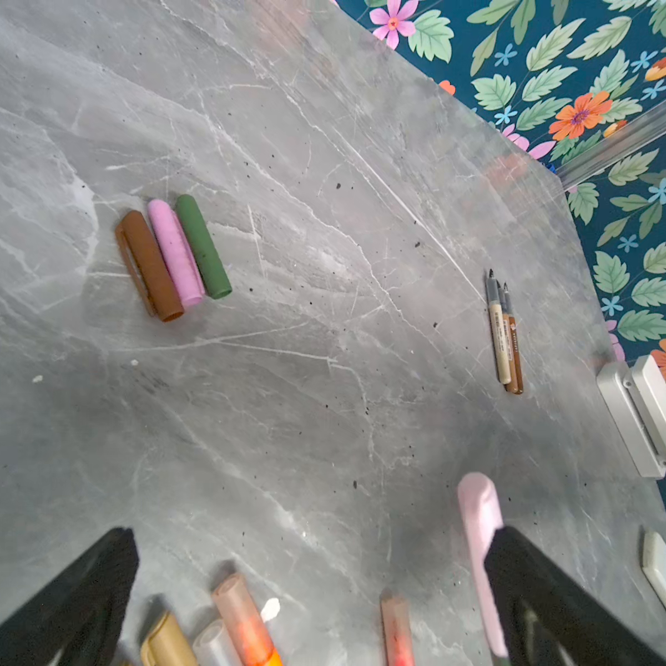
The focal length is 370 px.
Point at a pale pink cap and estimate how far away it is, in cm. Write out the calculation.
Pixel: (172, 241)
Edge pixels: (155, 199), (196, 304)
Size in pixels = √((196 − 155)² + (304 − 199)²) = 113 px
Real size ≈ 6.0 cm
Distance from the camera = focal length × real size ÷ size in pixels = 370 × 6.0 ÷ 113 = 19.6 cm
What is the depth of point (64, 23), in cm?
22.2
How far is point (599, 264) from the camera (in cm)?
68.0
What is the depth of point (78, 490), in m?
0.162
